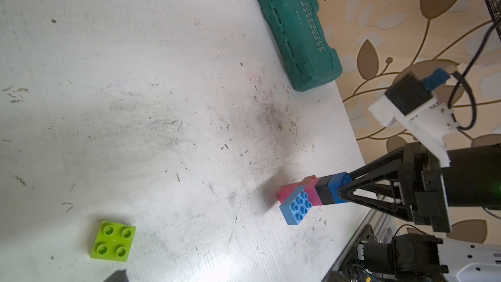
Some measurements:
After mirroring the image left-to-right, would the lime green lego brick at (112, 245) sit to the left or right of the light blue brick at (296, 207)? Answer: right
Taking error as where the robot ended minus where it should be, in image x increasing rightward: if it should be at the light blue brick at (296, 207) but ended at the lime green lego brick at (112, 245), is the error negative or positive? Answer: negative
